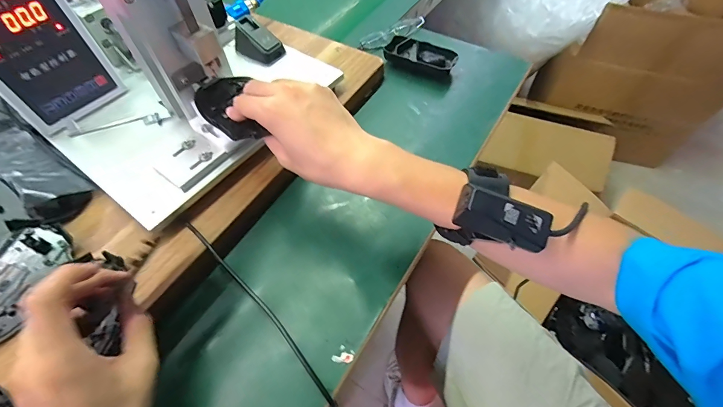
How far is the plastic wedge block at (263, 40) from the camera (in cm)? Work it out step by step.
Opposite edges: (235, 22), (279, 59)
Physical size ≈ 7.9 cm
Apparent size = √((279 - 235)² + (59 - 22)²) = 57 px
Focal length ≈ 350 px
Depth = focal length × physical size / apparent size = 350 × 7.9 / 57 = 48.5 cm
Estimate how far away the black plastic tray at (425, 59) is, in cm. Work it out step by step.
Opposite edges: (384, 46), (452, 68)
Physical size ≈ 11.2 cm
Apparent size = √((452 - 384)² + (68 - 46)²) = 71 px
Depth = focal length × physical size / apparent size = 350 × 11.2 / 71 = 55.2 cm
